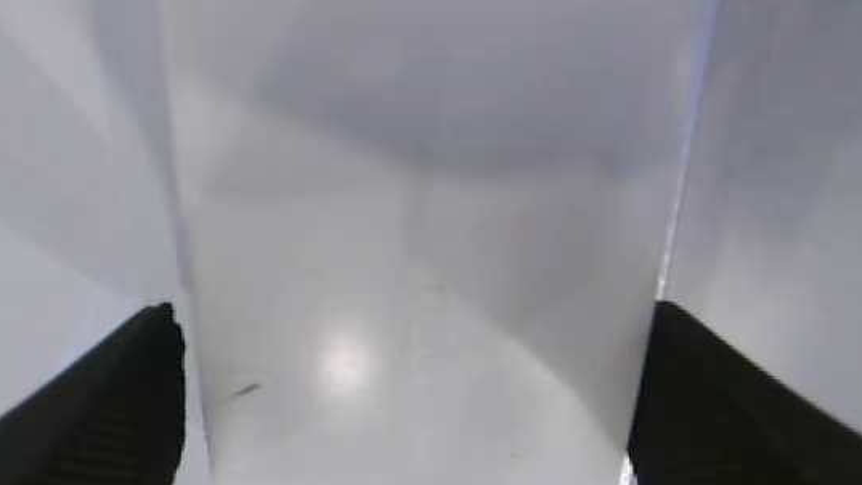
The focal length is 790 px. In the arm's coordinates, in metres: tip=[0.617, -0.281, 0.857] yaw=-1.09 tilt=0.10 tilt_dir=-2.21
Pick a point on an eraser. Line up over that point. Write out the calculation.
Eraser: pixel (424, 235)
Spot straight below the gripper: (403, 352)
Offset right in the image ~ 0.002 m
Offset up in the image ~ 0.026 m
Image right, in the arm's axes = (cos(yaw), sin(yaw)) = (cos(-1.09), sin(-1.09)) = (0.462, -0.887)
Image up, in the arm's axes = (-sin(yaw), cos(yaw)) = (0.887, 0.462)
Move = offset right * image right + offset up * image up = 0.002 * (0.462, -0.887) + 0.026 * (0.887, 0.462) = (0.024, 0.010) m
New position = tip + move = (0.617, -0.281) + (0.024, 0.010) = (0.641, -0.271) m
Distance to move = sqrt(0.024**2 + 0.010**2) = 0.026 m
Lined up already (within 0.02 m)? 0.026 >= 0.02, so no
